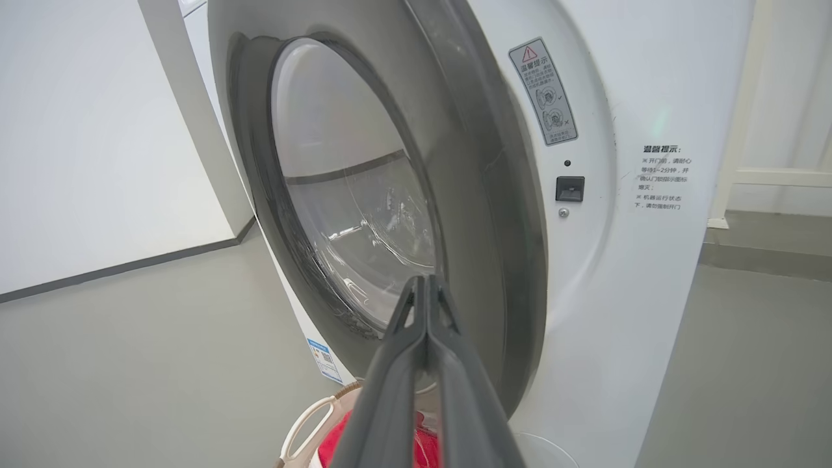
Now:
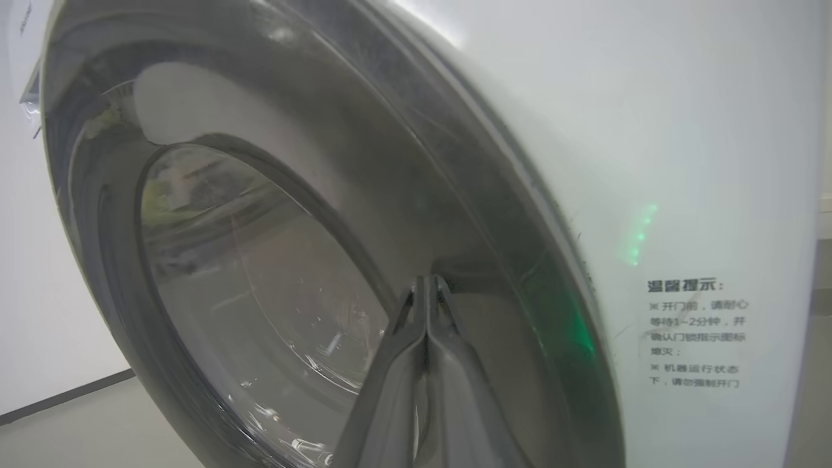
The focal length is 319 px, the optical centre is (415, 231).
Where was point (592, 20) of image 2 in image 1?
out of view
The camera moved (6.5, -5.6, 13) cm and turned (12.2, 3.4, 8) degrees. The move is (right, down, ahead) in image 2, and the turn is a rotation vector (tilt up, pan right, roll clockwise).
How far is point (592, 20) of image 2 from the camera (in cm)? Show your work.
Same point in image 1: out of view, so can't triangulate
Depth by eye ≈ 8.2 cm
